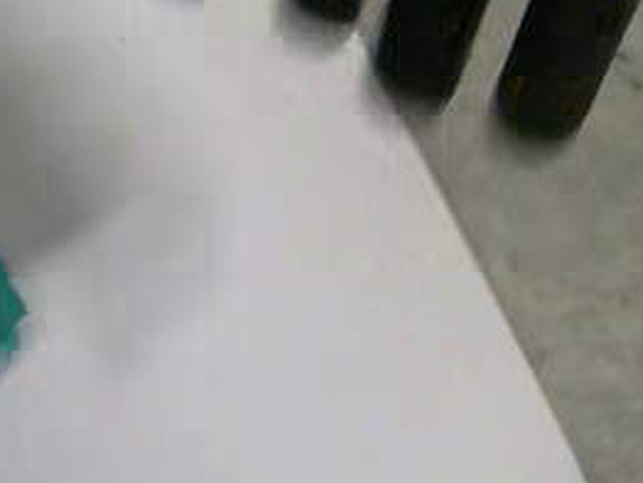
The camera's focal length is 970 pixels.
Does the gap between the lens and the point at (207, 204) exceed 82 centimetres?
No.

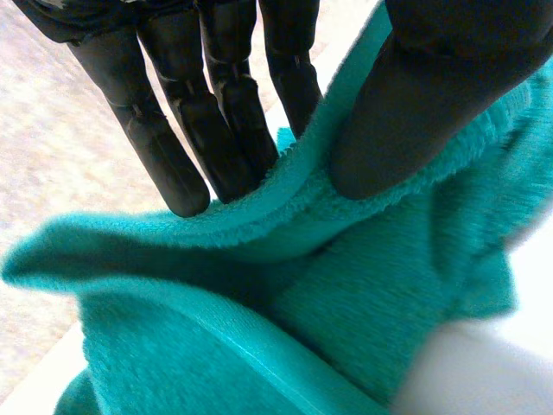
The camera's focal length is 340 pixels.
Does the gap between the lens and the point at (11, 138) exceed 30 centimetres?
Yes.

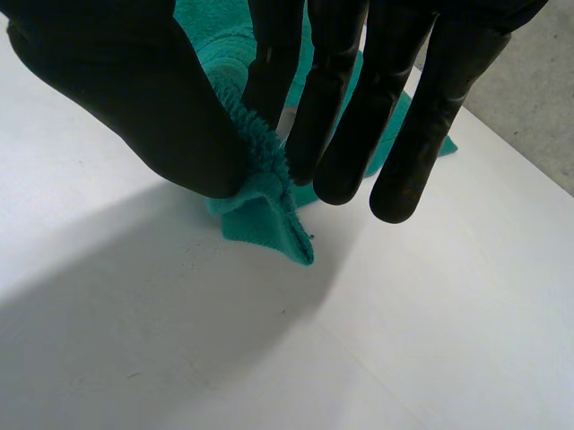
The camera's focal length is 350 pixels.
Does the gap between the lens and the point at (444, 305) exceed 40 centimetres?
No.

